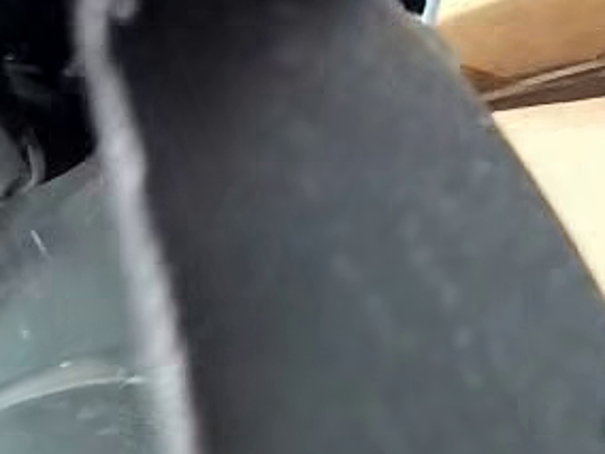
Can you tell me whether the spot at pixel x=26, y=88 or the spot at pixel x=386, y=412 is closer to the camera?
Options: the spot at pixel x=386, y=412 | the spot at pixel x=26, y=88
the spot at pixel x=386, y=412
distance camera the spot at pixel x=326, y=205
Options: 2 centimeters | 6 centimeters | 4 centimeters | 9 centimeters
6 centimeters
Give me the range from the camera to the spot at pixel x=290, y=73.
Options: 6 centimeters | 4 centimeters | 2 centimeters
6 centimeters
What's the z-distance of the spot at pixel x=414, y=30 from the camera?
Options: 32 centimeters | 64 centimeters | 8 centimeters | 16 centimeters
8 centimeters
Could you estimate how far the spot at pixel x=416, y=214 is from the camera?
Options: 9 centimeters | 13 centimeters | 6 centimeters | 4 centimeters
6 centimeters
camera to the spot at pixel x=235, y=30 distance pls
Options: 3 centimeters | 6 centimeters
6 centimeters
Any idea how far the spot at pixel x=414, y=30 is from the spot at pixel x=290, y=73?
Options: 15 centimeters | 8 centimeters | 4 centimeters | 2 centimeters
2 centimeters
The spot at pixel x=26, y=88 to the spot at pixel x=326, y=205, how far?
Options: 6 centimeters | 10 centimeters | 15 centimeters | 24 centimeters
6 centimeters
